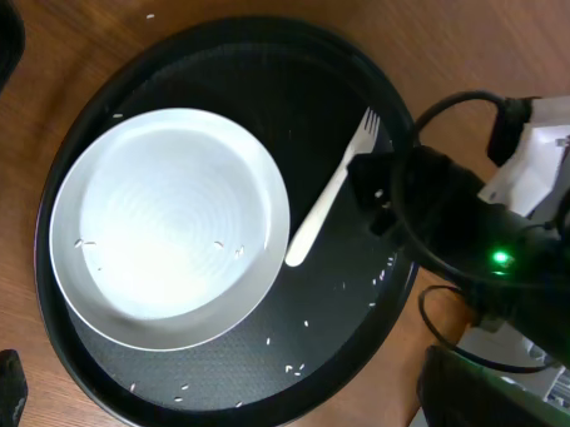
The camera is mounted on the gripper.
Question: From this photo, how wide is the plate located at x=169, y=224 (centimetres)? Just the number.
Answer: 18.7

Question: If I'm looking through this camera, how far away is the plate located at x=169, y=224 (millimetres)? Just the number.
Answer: 321

